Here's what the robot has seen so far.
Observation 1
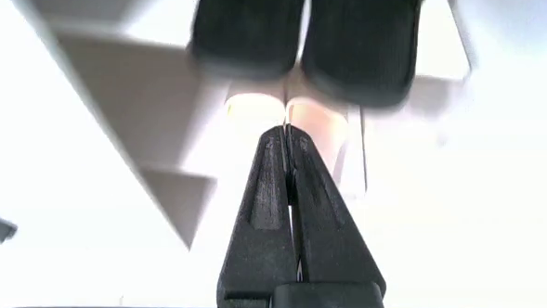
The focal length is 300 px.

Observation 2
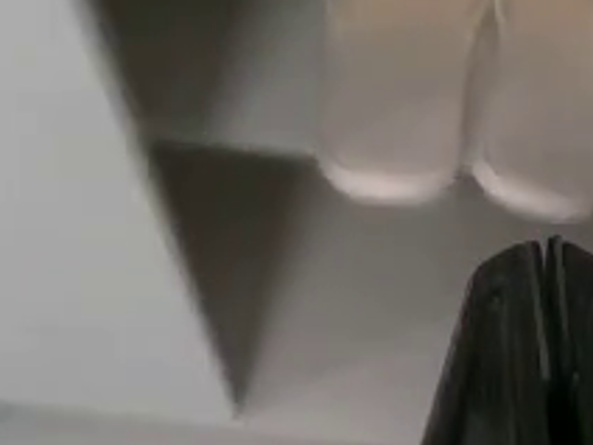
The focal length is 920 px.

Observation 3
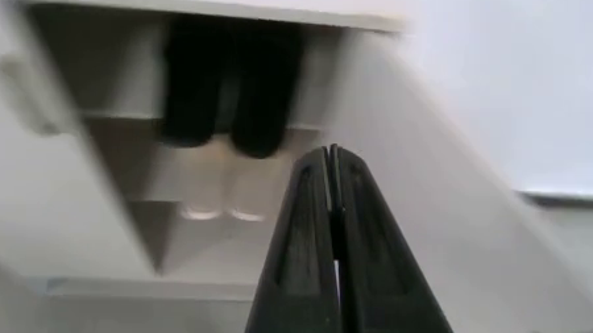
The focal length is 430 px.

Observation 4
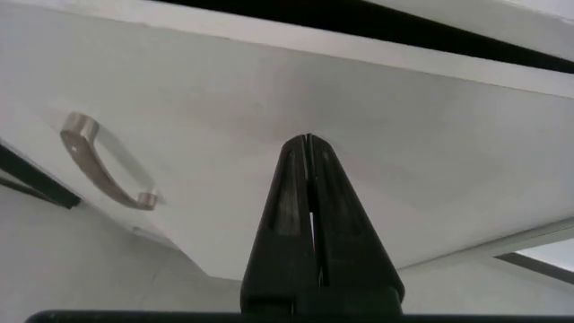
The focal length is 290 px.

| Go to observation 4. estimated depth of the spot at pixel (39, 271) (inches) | 30 |
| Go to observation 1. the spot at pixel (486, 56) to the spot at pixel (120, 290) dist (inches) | 30 |
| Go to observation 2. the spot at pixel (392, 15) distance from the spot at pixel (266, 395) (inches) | 11 |
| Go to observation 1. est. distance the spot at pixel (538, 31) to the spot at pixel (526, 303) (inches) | 23 |
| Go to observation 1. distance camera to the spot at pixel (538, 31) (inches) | 15 |
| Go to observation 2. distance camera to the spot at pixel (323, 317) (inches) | 28 |
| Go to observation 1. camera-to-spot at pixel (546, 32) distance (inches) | 15 |
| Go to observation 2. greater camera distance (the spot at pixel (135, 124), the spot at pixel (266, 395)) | spot at pixel (266, 395) |
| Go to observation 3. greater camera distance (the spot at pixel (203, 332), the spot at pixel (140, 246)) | spot at pixel (203, 332) |
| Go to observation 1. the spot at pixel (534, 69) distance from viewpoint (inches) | 16 |
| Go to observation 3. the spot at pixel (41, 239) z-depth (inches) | 28 |
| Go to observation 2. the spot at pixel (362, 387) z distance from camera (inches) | 26 |
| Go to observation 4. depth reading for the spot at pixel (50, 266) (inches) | 30 |
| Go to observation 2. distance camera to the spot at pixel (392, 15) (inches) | 22 |
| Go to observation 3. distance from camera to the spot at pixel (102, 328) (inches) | 36 |
